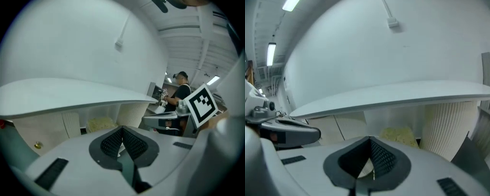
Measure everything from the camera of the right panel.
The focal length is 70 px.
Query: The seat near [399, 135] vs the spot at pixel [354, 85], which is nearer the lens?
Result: That would be the seat near [399, 135].
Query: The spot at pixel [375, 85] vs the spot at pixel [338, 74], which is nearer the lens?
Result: That would be the spot at pixel [375, 85].
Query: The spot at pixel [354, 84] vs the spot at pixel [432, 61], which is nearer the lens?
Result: That would be the spot at pixel [432, 61].
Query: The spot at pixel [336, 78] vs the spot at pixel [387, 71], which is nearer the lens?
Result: That would be the spot at pixel [387, 71].
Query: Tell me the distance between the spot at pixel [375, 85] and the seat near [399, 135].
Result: I get 51.6 centimeters.
